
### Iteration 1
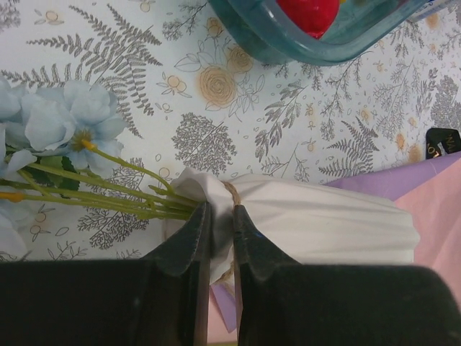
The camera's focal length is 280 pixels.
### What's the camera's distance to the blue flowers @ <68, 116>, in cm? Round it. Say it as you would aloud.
Seventeen centimetres

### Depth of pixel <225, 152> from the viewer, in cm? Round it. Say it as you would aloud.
Twenty-seven centimetres


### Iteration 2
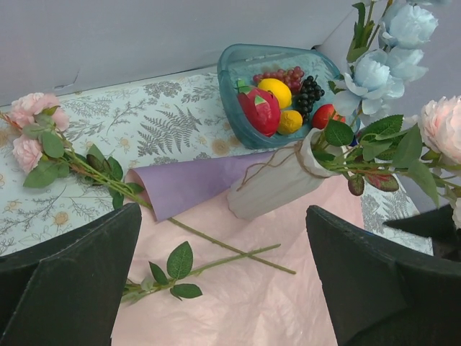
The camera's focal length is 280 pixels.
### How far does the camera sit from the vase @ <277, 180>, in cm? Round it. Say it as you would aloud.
Forty-two centimetres

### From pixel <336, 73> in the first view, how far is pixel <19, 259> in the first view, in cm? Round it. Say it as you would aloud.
Thirty-seven centimetres

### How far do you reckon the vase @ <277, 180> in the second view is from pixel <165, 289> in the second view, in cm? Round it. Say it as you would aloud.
Twenty-five centimetres


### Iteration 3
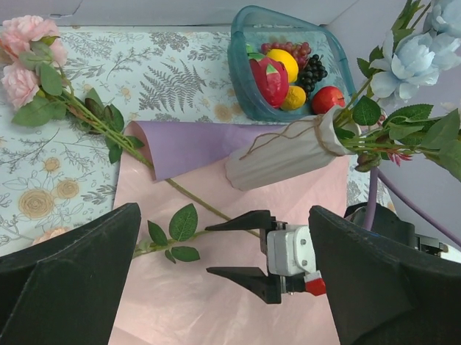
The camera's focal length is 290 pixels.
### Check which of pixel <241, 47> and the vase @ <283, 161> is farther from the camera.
Pixel <241, 47>

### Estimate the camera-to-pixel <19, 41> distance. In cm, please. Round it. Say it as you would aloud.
Thirty-five centimetres

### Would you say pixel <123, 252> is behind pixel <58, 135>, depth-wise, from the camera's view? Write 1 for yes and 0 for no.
0

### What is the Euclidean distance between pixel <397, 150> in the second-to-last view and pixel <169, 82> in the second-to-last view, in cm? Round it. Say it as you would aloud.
Forty-seven centimetres

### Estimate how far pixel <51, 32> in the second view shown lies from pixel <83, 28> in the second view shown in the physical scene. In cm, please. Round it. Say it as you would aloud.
Four centimetres

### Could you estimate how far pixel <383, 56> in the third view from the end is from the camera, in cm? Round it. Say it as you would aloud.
Thirty-nine centimetres

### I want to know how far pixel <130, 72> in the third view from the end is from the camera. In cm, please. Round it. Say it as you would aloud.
Twenty-three centimetres

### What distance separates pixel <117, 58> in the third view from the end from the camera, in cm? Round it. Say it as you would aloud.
Twenty-three centimetres

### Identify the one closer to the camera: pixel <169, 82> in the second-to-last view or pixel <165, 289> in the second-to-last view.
Pixel <165, 289> in the second-to-last view

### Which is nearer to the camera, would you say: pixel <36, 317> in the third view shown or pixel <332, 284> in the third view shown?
Pixel <36, 317> in the third view shown

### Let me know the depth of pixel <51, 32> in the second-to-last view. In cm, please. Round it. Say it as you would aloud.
Forty centimetres

